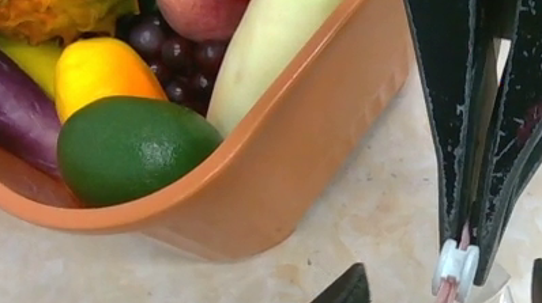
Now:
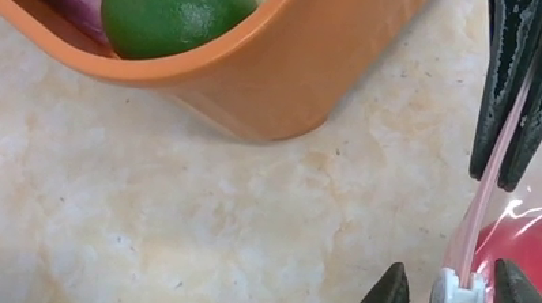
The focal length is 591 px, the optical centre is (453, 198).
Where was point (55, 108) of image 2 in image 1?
[8, 243]
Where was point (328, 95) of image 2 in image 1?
[296, 209]
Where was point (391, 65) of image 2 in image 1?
[356, 170]
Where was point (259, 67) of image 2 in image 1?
[225, 198]
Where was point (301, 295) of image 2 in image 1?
out of view
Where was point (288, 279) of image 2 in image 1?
out of view
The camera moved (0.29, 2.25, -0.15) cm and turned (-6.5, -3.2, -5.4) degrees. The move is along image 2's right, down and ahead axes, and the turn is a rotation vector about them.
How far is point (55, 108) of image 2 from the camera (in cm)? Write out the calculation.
Match in image 1: (8, 243)
Lens distortion: too large to triangulate
Depth ≈ 43.5 cm
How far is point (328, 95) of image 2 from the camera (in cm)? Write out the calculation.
Match in image 1: (296, 209)
Lens distortion: small
Without the rotation = (296, 209) rotated by (6.5, 3.2, 5.4) degrees = (333, 129)
Disparity in y = 129 − 95 = 34 px
Pixels from centre = 129 − 198 = -69 px
Depth = (focal length × move down − pixels from centre × move ahead) / disparity = (591 × 2.25 − (-69) × (-0.15)) / 34 = (1329.75 − 10.35) / 34 = 1319.4 / 34 = 38.8 cm
